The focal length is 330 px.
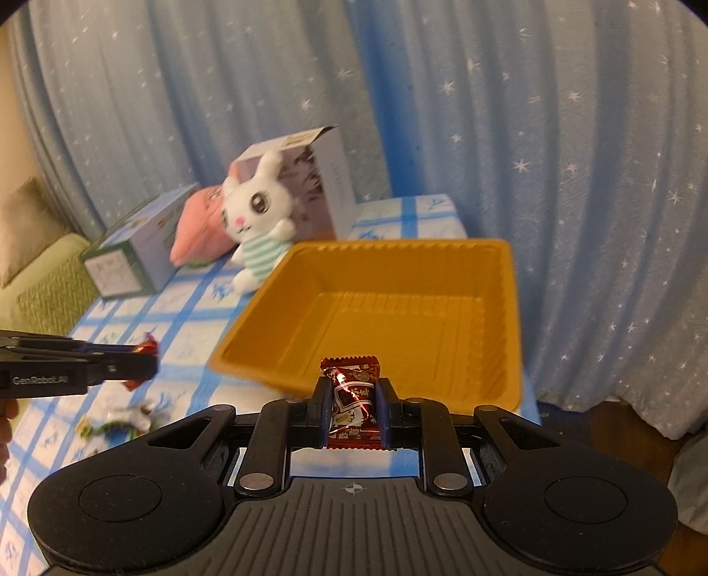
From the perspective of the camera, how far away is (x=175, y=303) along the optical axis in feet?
1.71

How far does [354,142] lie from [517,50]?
14.33 inches

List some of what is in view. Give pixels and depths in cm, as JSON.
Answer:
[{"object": "green box", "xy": [128, 262], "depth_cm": 52.2}, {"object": "dark red candy", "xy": [354, 399], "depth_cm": 13.0}, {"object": "grey box", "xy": [310, 177], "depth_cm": 45.2}]

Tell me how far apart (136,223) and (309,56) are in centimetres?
46.5

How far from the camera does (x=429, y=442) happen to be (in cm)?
7.2

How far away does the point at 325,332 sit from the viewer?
0.39 meters

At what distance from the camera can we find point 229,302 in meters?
0.49

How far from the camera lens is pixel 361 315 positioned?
0.40 meters

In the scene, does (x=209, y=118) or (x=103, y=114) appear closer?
(x=209, y=118)

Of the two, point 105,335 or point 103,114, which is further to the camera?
point 103,114

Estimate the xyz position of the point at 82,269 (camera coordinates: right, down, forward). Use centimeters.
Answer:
(-113.3, -15.9, 104.1)

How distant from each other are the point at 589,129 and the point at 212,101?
2.577 feet

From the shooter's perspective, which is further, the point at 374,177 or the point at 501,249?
the point at 374,177

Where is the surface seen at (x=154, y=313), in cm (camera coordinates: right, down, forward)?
(-35.2, 1.1, 51.4)

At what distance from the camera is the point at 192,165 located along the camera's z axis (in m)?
0.79

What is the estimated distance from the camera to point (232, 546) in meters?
0.04

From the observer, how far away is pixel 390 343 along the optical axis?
14.14 inches

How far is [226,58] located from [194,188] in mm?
327
